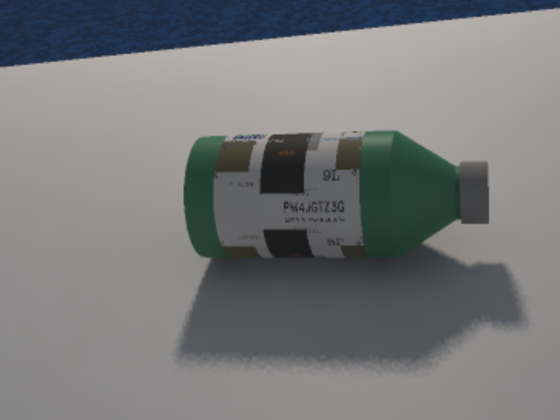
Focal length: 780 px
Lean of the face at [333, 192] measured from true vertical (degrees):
31°
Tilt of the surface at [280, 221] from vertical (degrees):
6°
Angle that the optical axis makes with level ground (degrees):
29°
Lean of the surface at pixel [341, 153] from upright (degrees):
68°
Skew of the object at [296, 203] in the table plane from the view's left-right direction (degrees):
12°
